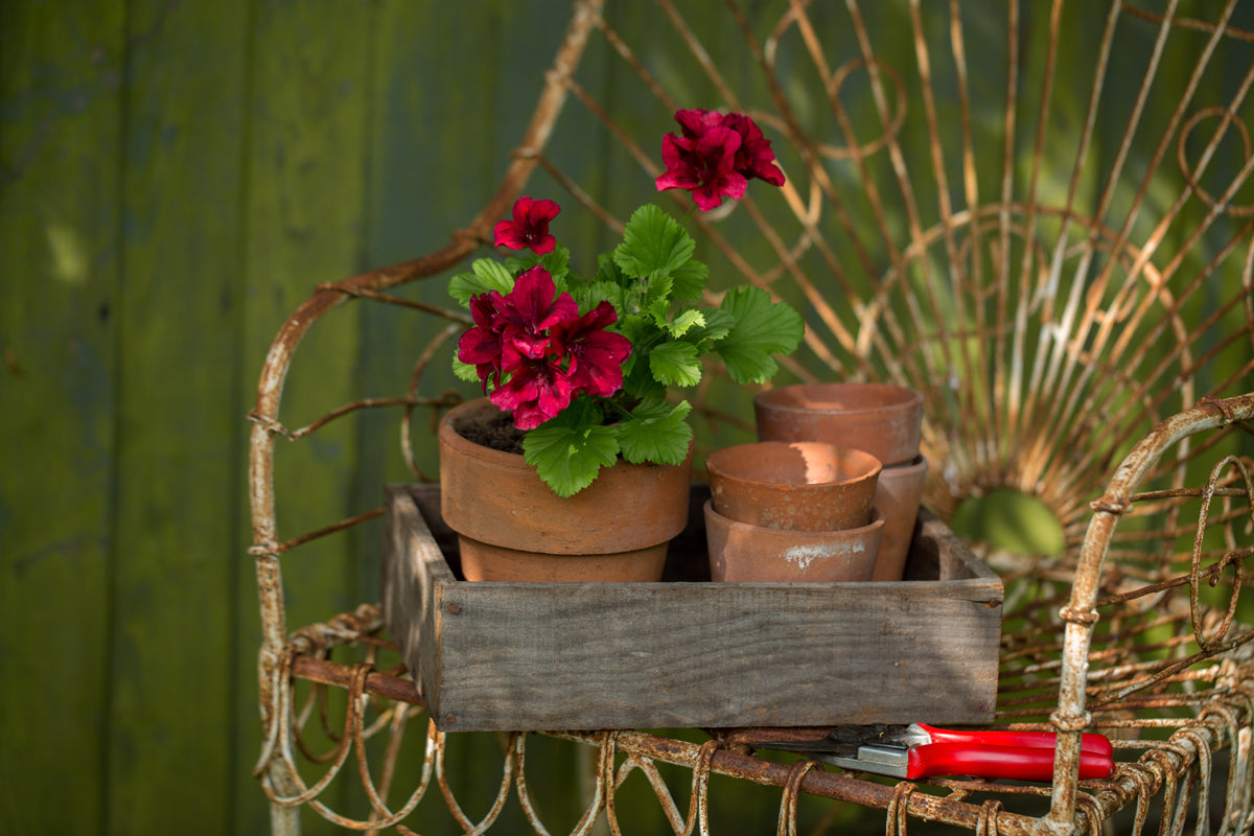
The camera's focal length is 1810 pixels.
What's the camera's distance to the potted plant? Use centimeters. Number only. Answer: 100.2
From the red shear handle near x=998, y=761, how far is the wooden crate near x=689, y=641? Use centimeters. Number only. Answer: 19.3
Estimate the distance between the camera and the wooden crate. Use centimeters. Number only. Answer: 107.1
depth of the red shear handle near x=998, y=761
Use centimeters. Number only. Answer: 105.6
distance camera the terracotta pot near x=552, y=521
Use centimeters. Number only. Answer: 108.0
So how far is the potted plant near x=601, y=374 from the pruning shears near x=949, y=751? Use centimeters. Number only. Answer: 30.0
